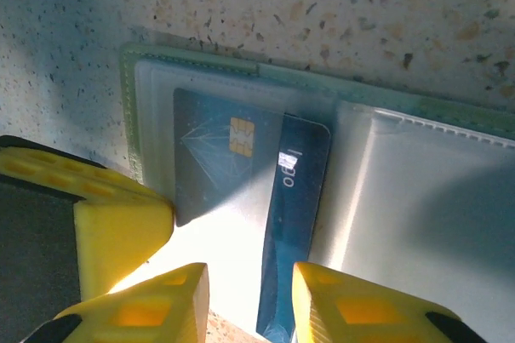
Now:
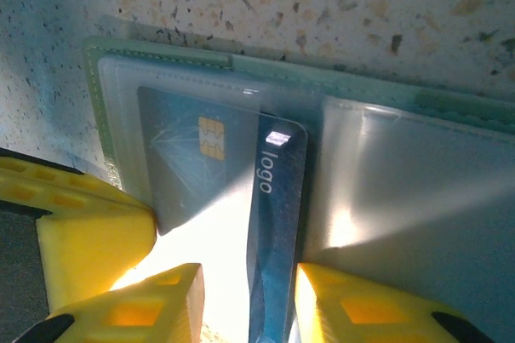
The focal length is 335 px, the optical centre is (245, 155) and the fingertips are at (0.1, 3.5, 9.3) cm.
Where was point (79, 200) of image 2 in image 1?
[107, 190]
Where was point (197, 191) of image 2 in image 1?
[221, 185]
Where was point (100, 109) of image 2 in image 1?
[131, 108]
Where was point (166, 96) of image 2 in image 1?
[200, 98]
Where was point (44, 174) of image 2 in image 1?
[72, 166]
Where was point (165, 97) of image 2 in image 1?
[200, 98]
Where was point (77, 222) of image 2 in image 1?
[109, 208]
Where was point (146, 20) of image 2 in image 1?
[180, 28]
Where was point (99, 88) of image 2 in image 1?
[132, 89]
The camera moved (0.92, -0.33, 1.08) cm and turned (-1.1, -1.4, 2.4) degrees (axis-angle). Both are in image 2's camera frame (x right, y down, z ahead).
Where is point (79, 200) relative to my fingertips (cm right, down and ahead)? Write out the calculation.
Same point in image 1: (107, 190)
Lens distortion: small
Corrected for the turn = (107, 190) rotated by (1.1, 1.4, -2.4) degrees = (118, 189)
Disparity in x = 118 - 79 = 39 px
Pixels from centre = 118 - 245 = -127 px
Depth = (focal length * move right - pixels from centre * move ahead) / disparity = (335 * 0.92 - (-127) * 1.08) / 39 = (308.2 - (-137.16)) / 39 = 445.36 / 39 = 11.4 cm
Right of the camera = (x - centre x) * depth / focal length = (79 - 245) * 11.4 / 335 = -5.6 cm
Down from the camera = (y - centre y) * depth / focal length = (200 - 155) * 11.4 / 335 = 1.5 cm
From the fingertips = (right, down, depth) - fingertips = (-5.6, 1.5, 11.4) - (0.1, 3.5, 9.3) = (-5.7, -2.0, 2.1) cm
Between the fingers? no
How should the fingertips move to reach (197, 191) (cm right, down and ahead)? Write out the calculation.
Same point in image 1: (221, 185)
Lens distortion: small
Corrected for the turn = (221, 185) rotated by (1.1, 1.4, -2.4) degrees = (230, 179)
Disparity in x = 230 - 197 = 33 px
Pixels from centre = 230 - 245 = -15 px
Depth = (focal length * move right - pixels from centre * move ahead) / disparity = (335 * 0.92 - (-15) * 1.08) / 33 = (308.2 - (-16.2)) / 33 = 324.4 / 33 = 9.8 cm
Right of the camera = (x - centre x) * depth / focal length = (197 - 245) * 9.8 / 335 = -1.4 cm
Down from the camera = (y - centre y) * depth / focal length = (191 - 155) * 9.8 / 335 = 1.1 cm
From the fingertips = (right, down, depth) - fingertips = (-1.4, 1.1, 9.8) - (0.1, 3.5, 9.3) = (-1.5, -2.4, 0.5) cm
Between the fingers? no
